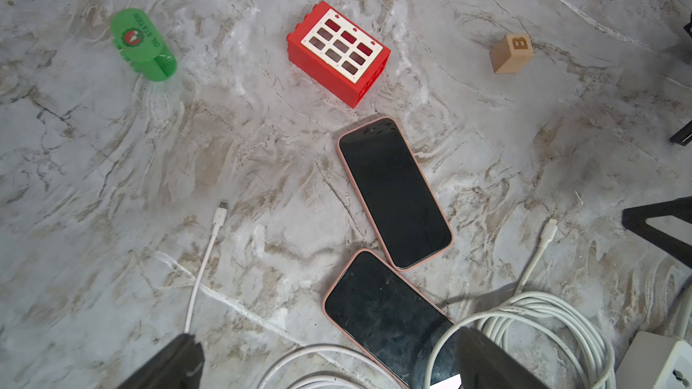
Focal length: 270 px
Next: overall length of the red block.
~101 mm.
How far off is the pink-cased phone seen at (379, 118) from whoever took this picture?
~296 mm.
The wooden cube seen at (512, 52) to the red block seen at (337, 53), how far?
~206 mm.
